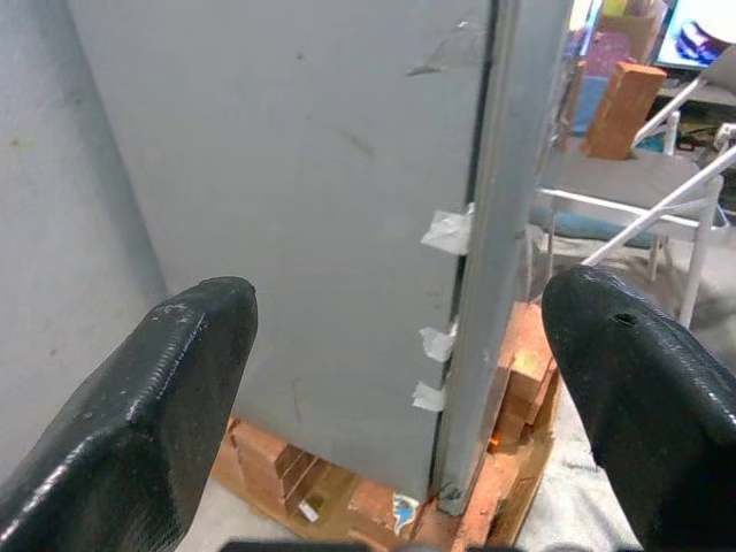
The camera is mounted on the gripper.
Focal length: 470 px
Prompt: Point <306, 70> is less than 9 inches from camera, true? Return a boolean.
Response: false

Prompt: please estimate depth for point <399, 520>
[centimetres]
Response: 66.6 centimetres

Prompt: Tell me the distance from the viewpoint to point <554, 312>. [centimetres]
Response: 9.8 centimetres

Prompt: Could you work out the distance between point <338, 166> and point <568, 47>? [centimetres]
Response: 18.8 centimetres

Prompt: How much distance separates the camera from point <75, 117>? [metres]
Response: 0.531 metres

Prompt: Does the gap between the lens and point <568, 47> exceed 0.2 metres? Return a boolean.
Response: true

